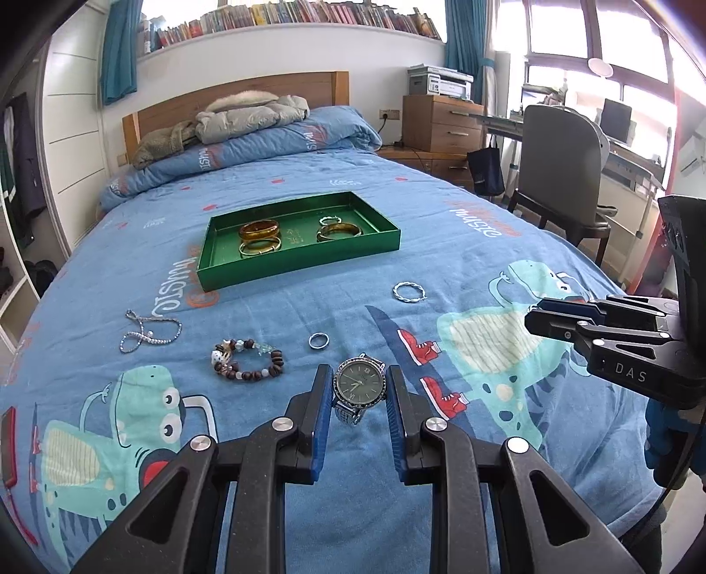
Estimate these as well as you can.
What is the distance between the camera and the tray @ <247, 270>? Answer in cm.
Around 33.8 centimeters.
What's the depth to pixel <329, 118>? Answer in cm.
Around 122.2 centimeters.
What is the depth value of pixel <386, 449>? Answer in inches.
Around 7.5 inches.
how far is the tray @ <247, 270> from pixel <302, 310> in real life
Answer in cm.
Around 10.4 centimeters.
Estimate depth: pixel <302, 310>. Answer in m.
Around 0.304 meters.
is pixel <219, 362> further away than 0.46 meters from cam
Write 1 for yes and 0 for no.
0
